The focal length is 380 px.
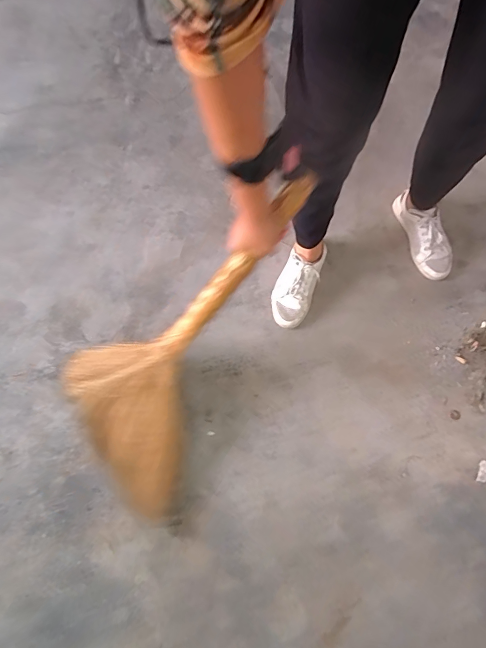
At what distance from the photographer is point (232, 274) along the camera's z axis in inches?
24.32

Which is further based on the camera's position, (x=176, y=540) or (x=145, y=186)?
(x=145, y=186)

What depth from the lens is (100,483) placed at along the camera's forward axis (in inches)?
30.94

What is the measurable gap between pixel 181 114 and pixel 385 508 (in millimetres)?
1137

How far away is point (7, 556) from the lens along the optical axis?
738 mm

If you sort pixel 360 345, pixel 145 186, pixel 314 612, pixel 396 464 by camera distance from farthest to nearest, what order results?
pixel 145 186 → pixel 360 345 → pixel 396 464 → pixel 314 612

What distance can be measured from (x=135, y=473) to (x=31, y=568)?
26.2 cm

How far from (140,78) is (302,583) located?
139.1 centimetres

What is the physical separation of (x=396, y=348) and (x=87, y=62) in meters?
1.27

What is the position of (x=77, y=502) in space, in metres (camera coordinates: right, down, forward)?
(-0.340, 0.368, 0.774)

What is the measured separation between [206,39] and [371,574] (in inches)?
34.46

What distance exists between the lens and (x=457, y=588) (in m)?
0.72

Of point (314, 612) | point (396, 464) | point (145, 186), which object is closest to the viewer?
point (314, 612)

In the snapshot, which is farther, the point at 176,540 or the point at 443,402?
the point at 443,402

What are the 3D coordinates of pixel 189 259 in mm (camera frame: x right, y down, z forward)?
(-140, -167, 979)

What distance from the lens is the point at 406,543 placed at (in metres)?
0.74

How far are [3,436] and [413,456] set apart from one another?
0.89m

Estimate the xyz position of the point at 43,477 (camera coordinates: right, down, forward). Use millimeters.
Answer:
(-421, 322, 793)

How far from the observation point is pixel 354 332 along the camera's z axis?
895mm

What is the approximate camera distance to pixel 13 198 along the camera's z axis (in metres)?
1.05

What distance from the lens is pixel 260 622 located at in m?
0.70

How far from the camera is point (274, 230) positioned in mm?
562

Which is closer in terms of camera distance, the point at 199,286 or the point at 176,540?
the point at 176,540
